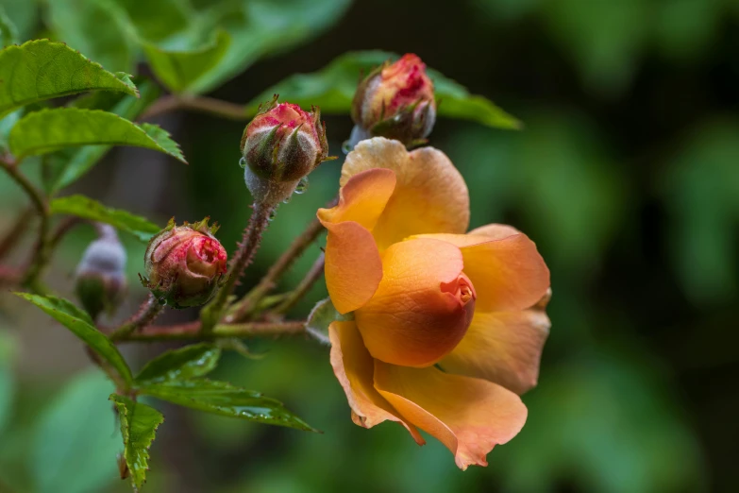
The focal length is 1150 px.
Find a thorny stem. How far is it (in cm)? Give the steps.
Pixel: (214, 333)
Endpoints: (116, 341), (303, 326)
Size in the image = sqrt((303 - 116)^2 + (341 - 326)^2) = 188 px
Real size: about 3.7 cm
Depth = focal length * real size / size in the image = 1150 * 3.7 / 188 = 22.6 cm
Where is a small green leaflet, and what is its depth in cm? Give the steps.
Pixel: (362, 62)
Endpoints: (249, 102), (519, 123)
Size in the image = sqrt((519 - 249)^2 + (123 - 102)^2) = 271 px
Real size: about 6.5 cm
Depth = focal length * real size / size in the image = 1150 * 6.5 / 271 = 27.6 cm
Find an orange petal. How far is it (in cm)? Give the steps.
Pixel: (454, 409)
Endpoints: (375, 375), (516, 433)
Size in the image = sqrt((516 - 375)^2 + (433 - 375)^2) = 152 px
Real size: about 2.9 cm
Depth = focal length * real size / size in the image = 1150 * 2.9 / 152 = 21.9 cm
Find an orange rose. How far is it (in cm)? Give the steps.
Pixel: (431, 302)
Endpoints: (375, 138), (485, 464)
Size in the image = sqrt((485 - 375)^2 + (464 - 138)^2) = 344 px
Real size: about 6.4 cm
Depth = focal length * real size / size in the image = 1150 * 6.4 / 344 = 21.4 cm
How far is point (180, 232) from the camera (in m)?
0.196
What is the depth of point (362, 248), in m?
0.196
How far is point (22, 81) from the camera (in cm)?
20.4
